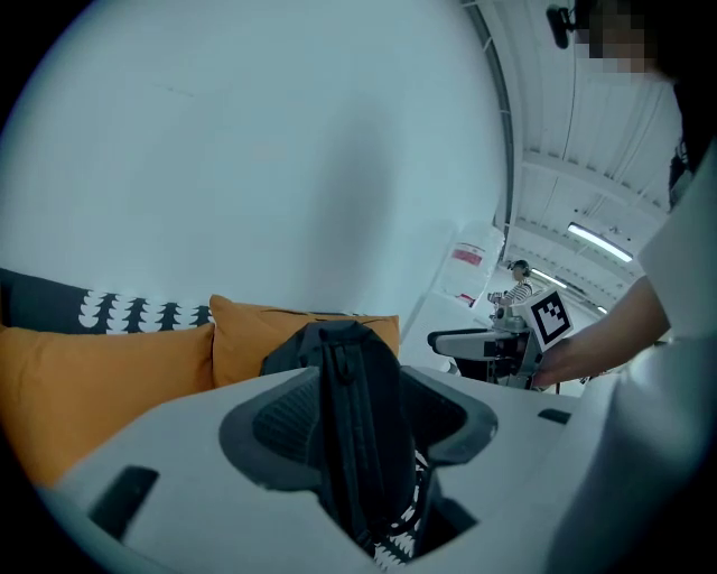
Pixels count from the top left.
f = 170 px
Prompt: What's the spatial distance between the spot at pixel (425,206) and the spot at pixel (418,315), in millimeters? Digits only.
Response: 618

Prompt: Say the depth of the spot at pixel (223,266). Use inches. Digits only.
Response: 11.5

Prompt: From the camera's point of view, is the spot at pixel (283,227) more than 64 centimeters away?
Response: No.

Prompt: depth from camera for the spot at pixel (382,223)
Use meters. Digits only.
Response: 0.555

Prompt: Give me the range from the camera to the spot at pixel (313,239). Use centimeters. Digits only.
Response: 41.4

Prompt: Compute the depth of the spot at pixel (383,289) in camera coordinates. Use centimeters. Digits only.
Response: 72.0

